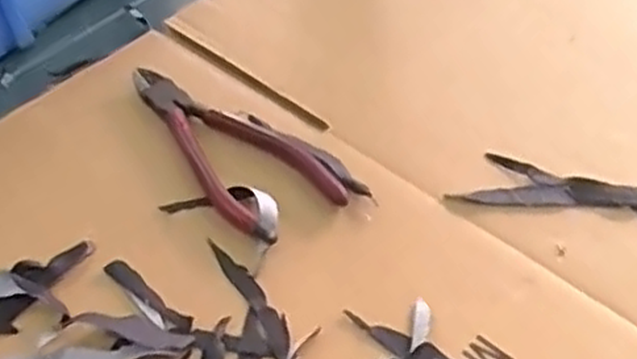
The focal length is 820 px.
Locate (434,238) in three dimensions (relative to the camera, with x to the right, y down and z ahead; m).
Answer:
(0.057, 0.029, 0.402)

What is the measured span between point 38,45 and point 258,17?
0.516ft

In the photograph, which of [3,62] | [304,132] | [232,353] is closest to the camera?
[232,353]

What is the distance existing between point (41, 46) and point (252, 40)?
15.8 centimetres

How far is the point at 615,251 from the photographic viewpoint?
1.288 feet

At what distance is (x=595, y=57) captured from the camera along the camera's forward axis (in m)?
0.493

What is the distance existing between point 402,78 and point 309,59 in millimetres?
57

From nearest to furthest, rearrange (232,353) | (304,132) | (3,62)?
(232,353), (304,132), (3,62)

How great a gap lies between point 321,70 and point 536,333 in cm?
21.0

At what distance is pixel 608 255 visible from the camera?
1.285 ft

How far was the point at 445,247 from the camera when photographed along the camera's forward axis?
398mm

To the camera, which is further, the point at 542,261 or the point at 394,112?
the point at 394,112

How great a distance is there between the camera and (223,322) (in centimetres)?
37.9

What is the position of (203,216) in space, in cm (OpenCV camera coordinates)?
(-5.9, 1.9, 42.8)

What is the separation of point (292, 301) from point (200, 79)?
0.562 ft

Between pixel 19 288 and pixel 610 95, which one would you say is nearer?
pixel 19 288

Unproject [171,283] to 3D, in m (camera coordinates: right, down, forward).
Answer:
(-0.070, 0.050, 0.397)

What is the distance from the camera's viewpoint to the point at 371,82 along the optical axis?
1.593 ft

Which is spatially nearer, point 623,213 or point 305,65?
point 623,213

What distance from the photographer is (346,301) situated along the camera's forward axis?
0.379m

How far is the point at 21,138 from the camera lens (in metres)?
0.477

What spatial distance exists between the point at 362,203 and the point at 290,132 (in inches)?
2.79

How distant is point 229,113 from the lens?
469 millimetres
